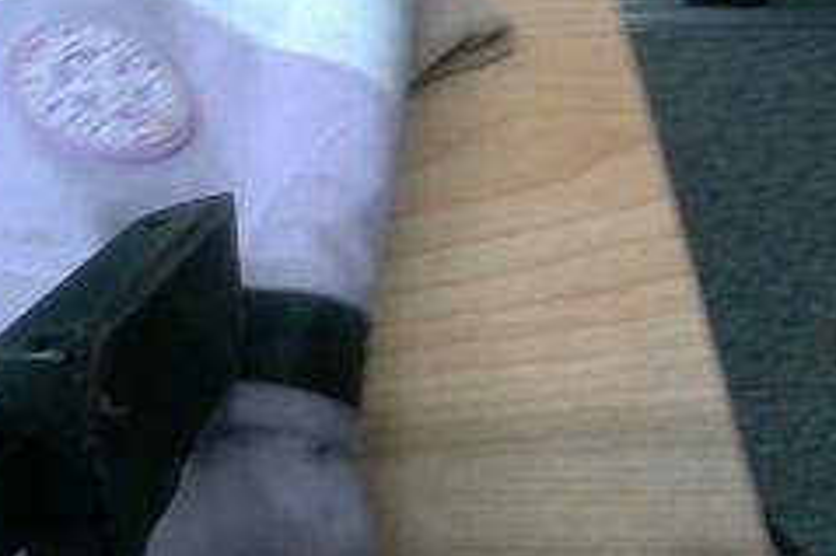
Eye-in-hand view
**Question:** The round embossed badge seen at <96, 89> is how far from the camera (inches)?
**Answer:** 5.2

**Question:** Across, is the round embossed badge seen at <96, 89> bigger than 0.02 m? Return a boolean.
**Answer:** true

